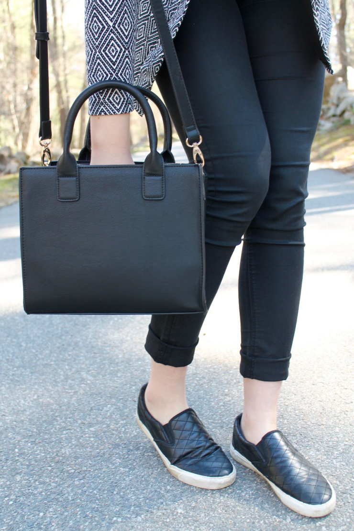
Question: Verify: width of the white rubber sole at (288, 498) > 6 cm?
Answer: yes

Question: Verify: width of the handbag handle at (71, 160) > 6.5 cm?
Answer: yes

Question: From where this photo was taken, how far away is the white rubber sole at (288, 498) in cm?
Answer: 127 cm

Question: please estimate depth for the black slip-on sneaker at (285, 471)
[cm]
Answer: 129 cm

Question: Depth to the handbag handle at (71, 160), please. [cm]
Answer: 118 cm

